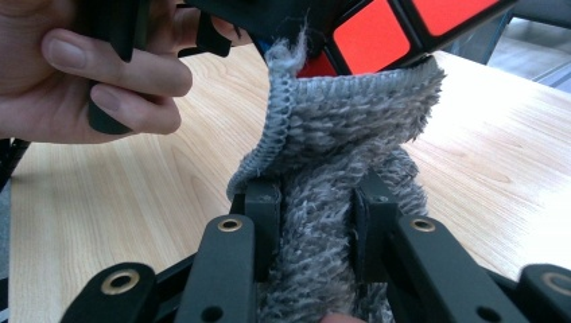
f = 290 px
Question: Tell me the distance between the camera and the grey knitted cloth @ 336,155.
Answer: 8.4 cm

Question: I'd like the distance from the camera to point 446,82.
Answer: 40.2 cm

Question: Depth of point 255,133 minus depth of point 275,240?
Answer: 22.2 cm

Question: Looking at this photo, is point 484,77 or point 236,229 farther from where the picture was taken?
Answer: Point 484,77

Question: What's the distance from my viewpoint to point 345,264?
Answer: 7.8 cm

Question: Let me check the distance from the grey knitted cloth @ 336,155 to point 255,133.
Answer: 22.1 cm

